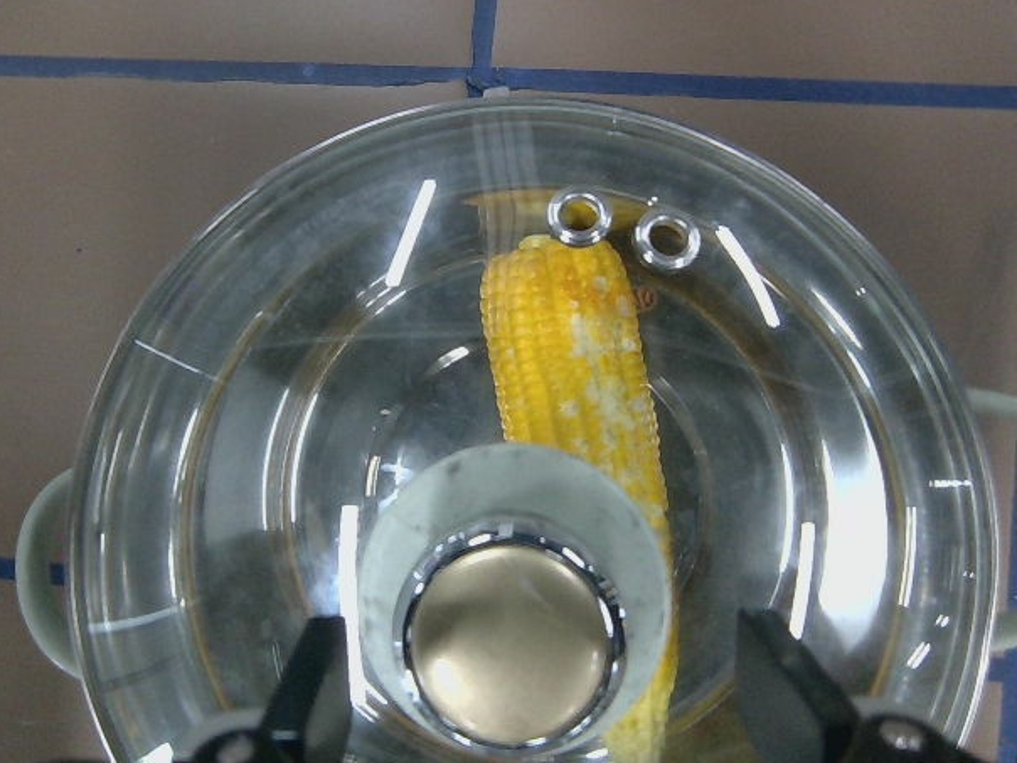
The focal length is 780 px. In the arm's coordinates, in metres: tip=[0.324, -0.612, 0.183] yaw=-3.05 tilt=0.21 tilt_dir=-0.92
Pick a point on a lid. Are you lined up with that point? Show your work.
Lid: at (778, 509)
Where the gripper would land: (540, 646)
Offset right in the picture ≈ 0.078 m
Offset up in the picture ≈ 0.015 m
Picture right, in the arm's axes = (cos(yaw), sin(yaw)) = (cos(-3.05), sin(-3.05)) = (-0.996, -0.091)
Picture up, in the arm's axes = (-sin(yaw), cos(yaw)) = (0.091, -0.996)
Move = offset right × picture right + offset up × picture up = 0.078 × (-0.996, -0.091) + 0.015 × (0.091, -0.996) = (-0.076, -0.022) m
Target = tip + move = (0.324, -0.612) + (-0.076, -0.022) = (0.248, -0.634) m
Distance to move = √((-0.076)² + (-0.022)²) = 0.079 m
Lined up (within 0.02 m)? 0.079 ≥ 0.02, so no
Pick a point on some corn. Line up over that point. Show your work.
Corn: at (558, 304)
Where the gripper would land: (540, 646)
Offset right in the picture ≈ 0.005 m
Offset up in the picture ≈ 0.083 m
Picture right, in the arm's axes = (cos(yaw), sin(yaw)) = (cos(-3.05), sin(-3.05)) = (-0.996, -0.091)
Picture up, in the arm's axes = (-sin(yaw), cos(yaw)) = (0.091, -0.996)
Move = offset right × picture right + offset up × picture up = 0.005 × (-0.996, -0.091) + 0.083 × (0.091, -0.996) = (0.003, -0.083) m
Target = tip + move = (0.324, -0.612) + (0.003, -0.083) = (0.327, -0.695) m
Distance to move = √(0.003² + (-0.083)²) = 0.083 m
Lined up already (within 0.02 m)? 0.083 ≥ 0.02, so no
